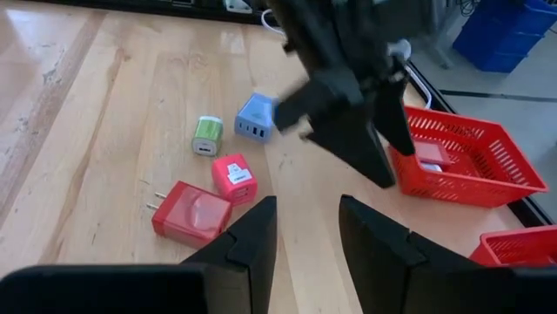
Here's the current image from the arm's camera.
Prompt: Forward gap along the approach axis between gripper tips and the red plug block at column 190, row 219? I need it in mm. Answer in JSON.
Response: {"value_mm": 103}

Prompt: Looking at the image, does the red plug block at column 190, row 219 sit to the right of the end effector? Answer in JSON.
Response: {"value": false}

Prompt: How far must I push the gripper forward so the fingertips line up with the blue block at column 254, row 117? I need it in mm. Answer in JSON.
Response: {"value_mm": 229}

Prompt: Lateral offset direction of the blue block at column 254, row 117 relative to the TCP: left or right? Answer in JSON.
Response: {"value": "left"}

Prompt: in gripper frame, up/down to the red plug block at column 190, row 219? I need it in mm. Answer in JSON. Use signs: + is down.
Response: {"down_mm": 73}

